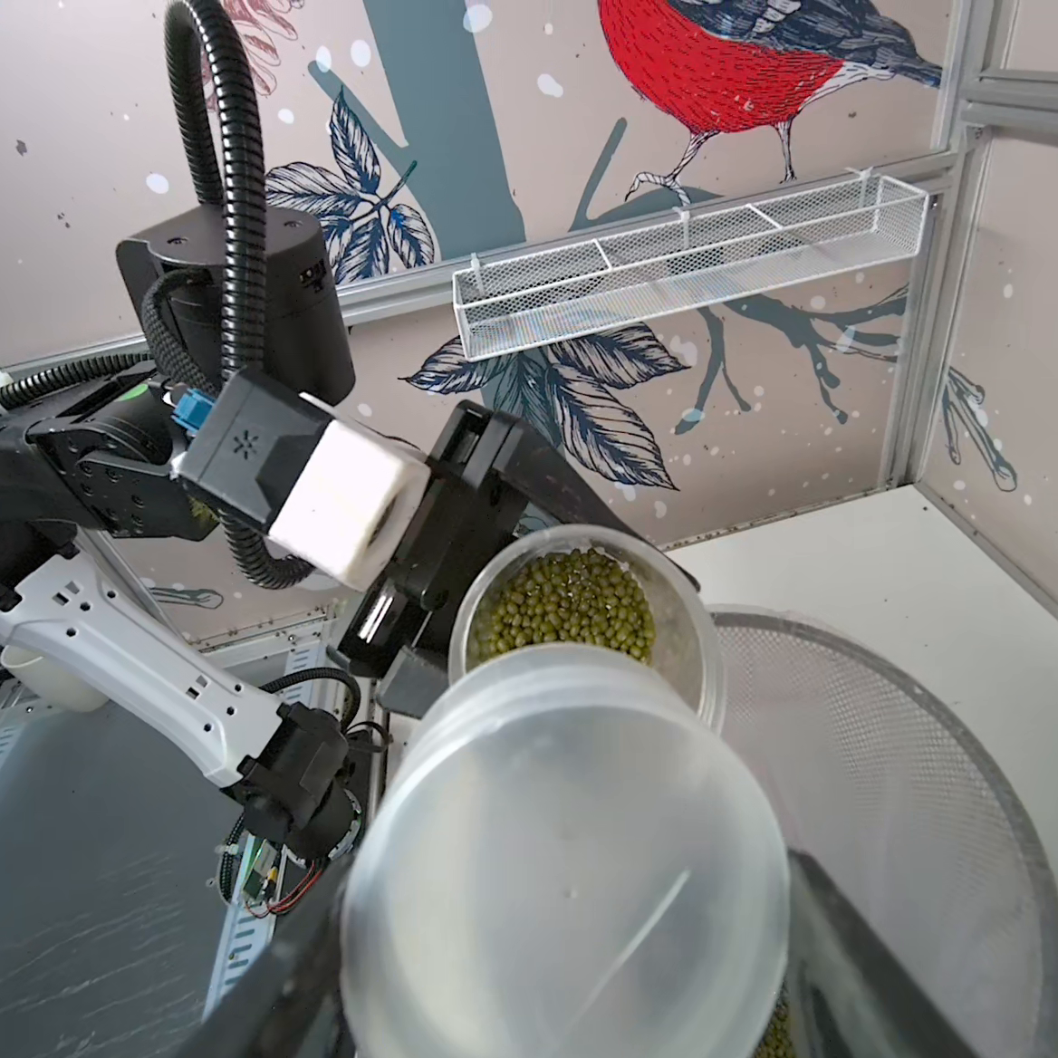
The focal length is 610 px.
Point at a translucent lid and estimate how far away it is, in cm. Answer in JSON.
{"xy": [568, 908], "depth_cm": 8.2}
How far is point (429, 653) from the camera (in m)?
0.214
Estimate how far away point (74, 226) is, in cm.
55.1
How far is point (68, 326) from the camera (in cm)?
59.3
